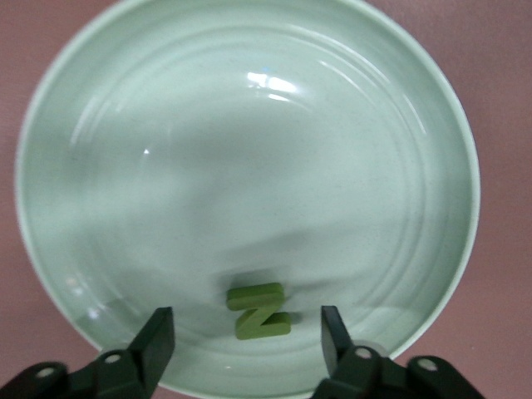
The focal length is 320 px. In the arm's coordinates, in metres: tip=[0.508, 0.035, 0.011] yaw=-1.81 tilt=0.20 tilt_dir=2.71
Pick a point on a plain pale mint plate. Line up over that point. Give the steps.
Plain pale mint plate: at (217, 145)
Where the gripper would land: (247, 309)
Error right in the picture ~ -0.012 m
Error up in the picture ~ 0.086 m
Picture right, in the arm's axes = (cos(yaw), sin(yaw)) = (cos(-1.81), sin(-1.81)) = (-0.237, -0.972)
Picture up, in the arm's axes = (-sin(yaw), cos(yaw)) = (0.972, -0.237)
Move = error right * picture right + error up * picture up = -0.012 * (-0.237, -0.972) + 0.086 * (0.972, -0.237) = (0.086, -0.009) m
New position = tip + move = (0.508, 0.035) + (0.086, -0.009) = (0.594, 0.026) m
Length of the move = sqrt(0.086**2 + (-0.009)**2) = 0.086 m
Lined up already (within 0.02 m)? 0.086 >= 0.02, so no
